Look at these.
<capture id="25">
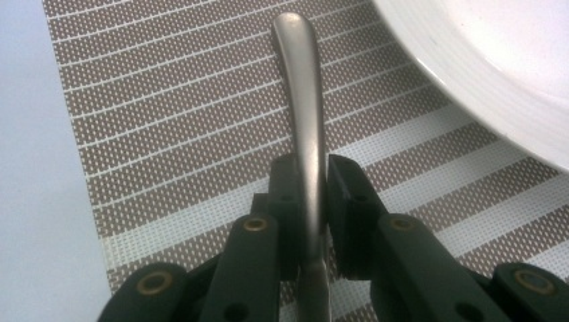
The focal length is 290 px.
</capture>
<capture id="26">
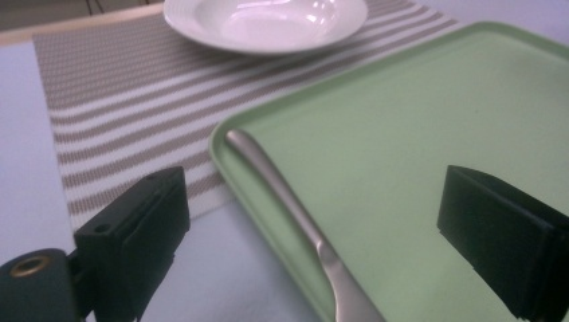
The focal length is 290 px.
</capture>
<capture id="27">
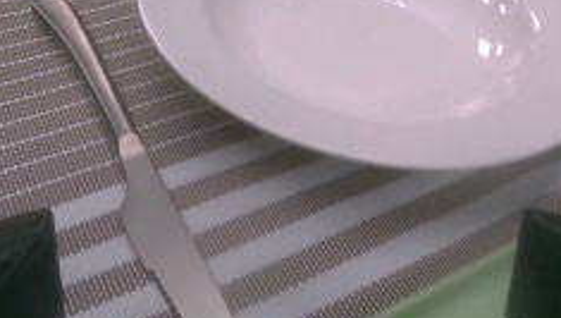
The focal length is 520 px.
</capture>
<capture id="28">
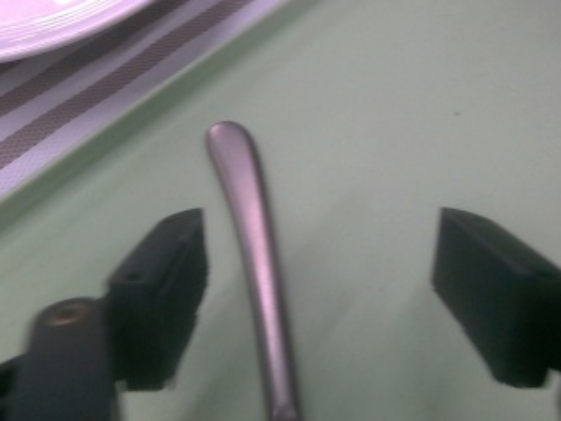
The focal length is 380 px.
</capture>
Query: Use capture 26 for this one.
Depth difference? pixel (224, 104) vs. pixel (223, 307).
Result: 102 mm
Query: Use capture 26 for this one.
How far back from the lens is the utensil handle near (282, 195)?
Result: 182 mm
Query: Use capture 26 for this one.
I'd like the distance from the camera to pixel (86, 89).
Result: 252 mm
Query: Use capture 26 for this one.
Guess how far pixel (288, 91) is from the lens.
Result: 259 mm
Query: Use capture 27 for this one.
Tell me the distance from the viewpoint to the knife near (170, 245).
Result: 182 mm
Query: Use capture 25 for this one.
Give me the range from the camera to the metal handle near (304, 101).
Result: 110 mm
